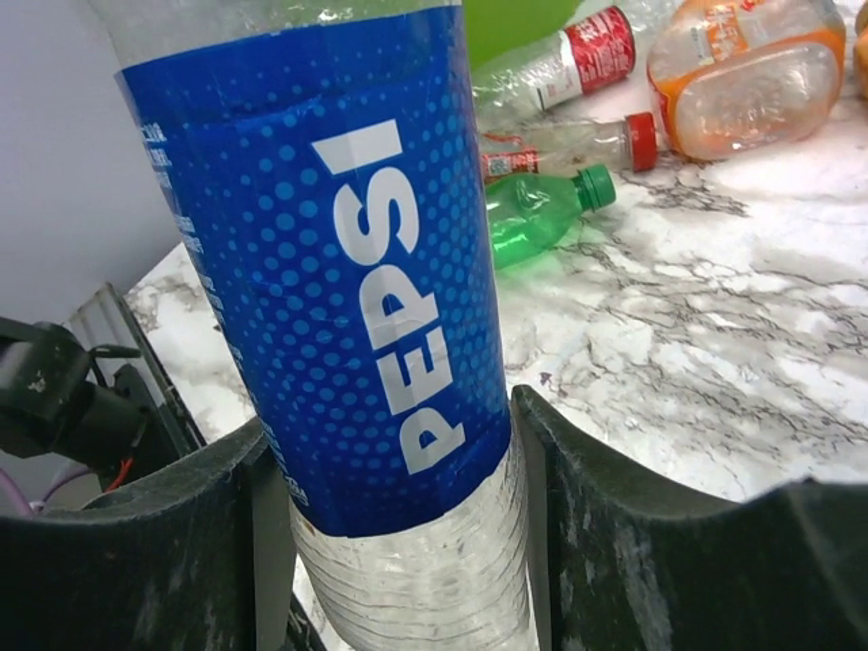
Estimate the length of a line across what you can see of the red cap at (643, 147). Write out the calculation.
Physical size ≈ 4.0 cm
Edges: (638, 115), (648, 170)
Size in pixels = √((648 − 638)² + (170 − 115)²) = 56 px
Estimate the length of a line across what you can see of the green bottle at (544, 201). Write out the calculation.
Physical size ≈ 5.1 cm
Edges: (535, 173), (559, 241)
Size in pixels = √((559 − 535)² + (241 − 173)²) = 72 px
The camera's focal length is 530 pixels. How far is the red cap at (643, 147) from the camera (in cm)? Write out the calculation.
Distance = focal length × physical size ÷ size in pixels = 530 × 4.0 ÷ 56 = 37.9 cm
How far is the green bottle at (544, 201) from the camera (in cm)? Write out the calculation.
Distance = focal length × physical size ÷ size in pixels = 530 × 5.1 ÷ 72 = 37.5 cm
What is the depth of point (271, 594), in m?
0.10
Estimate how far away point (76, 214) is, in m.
0.63
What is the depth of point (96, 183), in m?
0.63
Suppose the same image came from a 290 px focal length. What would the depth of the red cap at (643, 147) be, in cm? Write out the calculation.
Distance = focal length × physical size ÷ size in pixels = 290 × 4.0 ÷ 56 = 20.7 cm
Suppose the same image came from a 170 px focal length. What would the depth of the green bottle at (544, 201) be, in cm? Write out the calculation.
Distance = focal length × physical size ÷ size in pixels = 170 × 5.1 ÷ 72 = 12.0 cm
